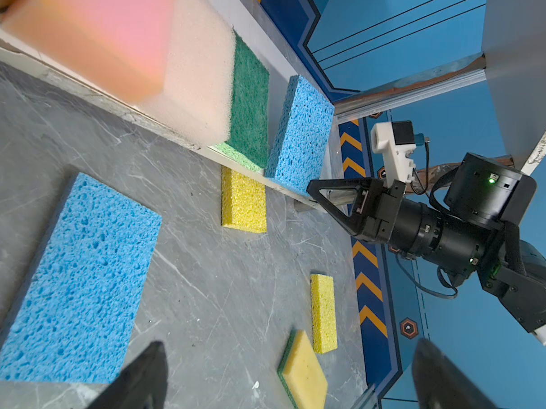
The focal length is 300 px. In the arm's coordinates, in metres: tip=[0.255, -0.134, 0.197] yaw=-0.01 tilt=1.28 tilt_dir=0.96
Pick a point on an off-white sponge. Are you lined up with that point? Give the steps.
Off-white sponge: pixel (193, 102)
Going straight down, the gripper lands at: (10, 354)
Gap right in the picture ≈ 0.026 m
Gap up in the picture ≈ 0.150 m
Picture right, in the arm's axes = (cos(yaw), sin(yaw)) = (cos(-0.01), sin(-0.01)) = (1.000, -0.010)
Picture up, in the arm's axes = (-sin(yaw), cos(yaw)) = (0.010, 1.000)
Move = gap right × picture right + gap up × picture up = 0.026 × (1.000, -0.010) + 0.150 × (0.010, 1.000) = (0.028, 0.150) m
New position = tip + move = (0.255, -0.134) + (0.028, 0.150) = (0.283, 0.016) m
Distance to move = √(0.028² + 0.150²) = 0.153 m
Lined up (within 0.02 m)? 0.153 ≥ 0.02, so no
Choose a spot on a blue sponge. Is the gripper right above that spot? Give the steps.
Blue sponge: pixel (64, 337)
Going straight down, the gripper lands at: (10, 354)
Gap right in the picture ≈ 0.025 m
Gap up in the picture ≈ 0.008 m
Picture right, in the arm's axes = (cos(yaw), sin(yaw)) = (cos(-0.01), sin(-0.01)) = (1.000, -0.010)
Picture up, in the arm's axes = (-sin(yaw), cos(yaw)) = (0.010, 1.000)
Move = gap right × picture right + gap up × picture up = 0.025 × (1.000, -0.010) + 0.008 × (0.010, 1.000) = (0.025, 0.008) m
New position = tip + move = (0.255, -0.134) + (0.025, 0.008) = (0.280, -0.126) m
Distance to move = √(0.025² + 0.008²) = 0.026 m
Lined up (within 0.02 m)? 0.026 ≥ 0.02, so no
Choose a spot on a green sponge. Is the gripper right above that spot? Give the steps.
Green sponge: pixel (244, 147)
Going straight down, the gripper lands at: (10, 354)
Gap right in the picture ≈ 0.097 m
Gap up in the picture ≈ 0.156 m
Picture right, in the arm's axes = (cos(yaw), sin(yaw)) = (cos(-0.01), sin(-0.01)) = (1.000, -0.010)
Picture up, in the arm's axes = (-sin(yaw), cos(yaw)) = (0.010, 1.000)
Move = gap right × picture right + gap up × picture up = 0.097 × (1.000, -0.010) + 0.156 × (0.010, 1.000) = (0.099, 0.155) m
New position = tip + move = (0.255, -0.134) + (0.099, 0.155) = (0.354, 0.021) m
Distance to move = √(0.099² + 0.155²) = 0.184 m
Lined up (within 0.02 m)? 0.184 ≥ 0.02, so no
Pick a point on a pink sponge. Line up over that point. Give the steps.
Pink sponge: pixel (93, 11)
Going straight down, the gripper lands at: (10, 354)
Gap right in the picture ≈ -0.048 m, ignoring height (the point only appears right of the landing spot because of the viewpoint)
Gap up in the picture ≈ 0.149 m
Picture right, in the arm's axes = (cos(yaw), sin(yaw)) = (cos(-0.01), sin(-0.01)) = (1.000, -0.010)
Picture up, in the arm's axes = (-sin(yaw), cos(yaw)) = (0.010, 1.000)
Move = gap right × picture right + gap up × picture up = -0.048 × (1.000, -0.010) + 0.149 × (0.010, 1.000) = (-0.047, 0.149) m
New position = tip + move = (0.255, -0.134) + (-0.047, 0.149) = (0.208, 0.015) m
Distance to move = √((-0.047)² + 0.149²) = 0.156 m
Already lined up (within 0.02 m)? 0.156 ≥ 0.02, so no
